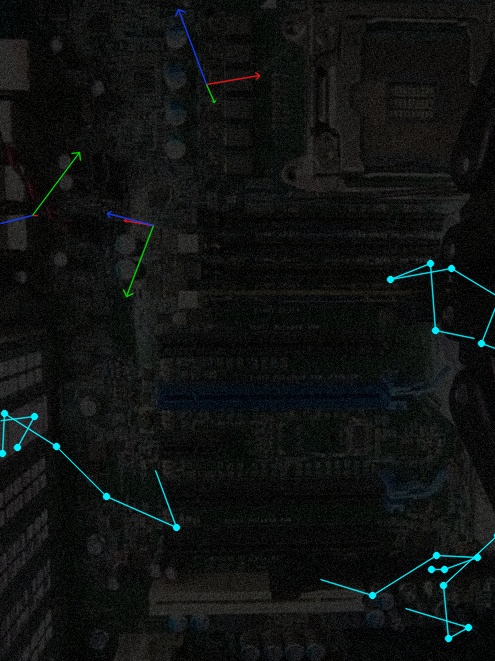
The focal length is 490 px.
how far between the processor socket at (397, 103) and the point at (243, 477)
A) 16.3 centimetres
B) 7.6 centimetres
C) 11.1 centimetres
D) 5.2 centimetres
A
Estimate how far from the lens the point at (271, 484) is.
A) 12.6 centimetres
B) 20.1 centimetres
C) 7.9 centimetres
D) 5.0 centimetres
B
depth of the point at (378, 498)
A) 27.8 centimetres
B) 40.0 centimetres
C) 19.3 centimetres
C
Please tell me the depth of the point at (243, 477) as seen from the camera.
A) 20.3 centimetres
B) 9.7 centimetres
A
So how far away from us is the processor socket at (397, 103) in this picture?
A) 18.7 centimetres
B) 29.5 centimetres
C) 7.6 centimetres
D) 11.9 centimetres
A
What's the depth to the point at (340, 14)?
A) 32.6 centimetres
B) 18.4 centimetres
B
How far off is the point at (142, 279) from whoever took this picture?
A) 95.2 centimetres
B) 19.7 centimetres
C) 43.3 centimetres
B
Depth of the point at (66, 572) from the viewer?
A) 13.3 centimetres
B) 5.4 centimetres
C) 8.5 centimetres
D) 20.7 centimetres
D
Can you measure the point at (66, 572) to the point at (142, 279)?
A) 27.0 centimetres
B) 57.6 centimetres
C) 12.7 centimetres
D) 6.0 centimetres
C
